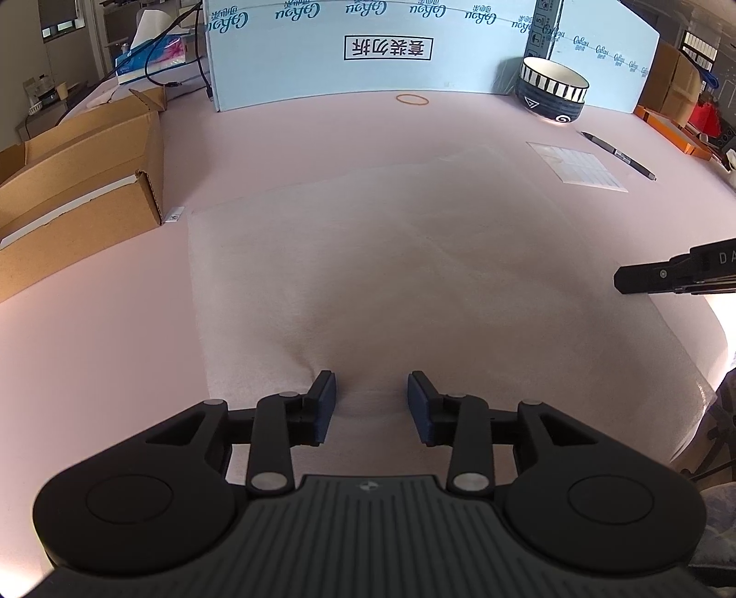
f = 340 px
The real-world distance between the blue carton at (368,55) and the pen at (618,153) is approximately 0.395 meters.
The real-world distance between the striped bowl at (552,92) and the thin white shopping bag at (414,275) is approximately 0.405 meters.
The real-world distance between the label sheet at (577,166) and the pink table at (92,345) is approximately 0.500 meters.
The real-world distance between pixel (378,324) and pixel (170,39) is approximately 0.611 meters.
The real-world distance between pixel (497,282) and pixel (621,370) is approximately 0.105 meters.
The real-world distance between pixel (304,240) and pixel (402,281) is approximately 0.072 meters.
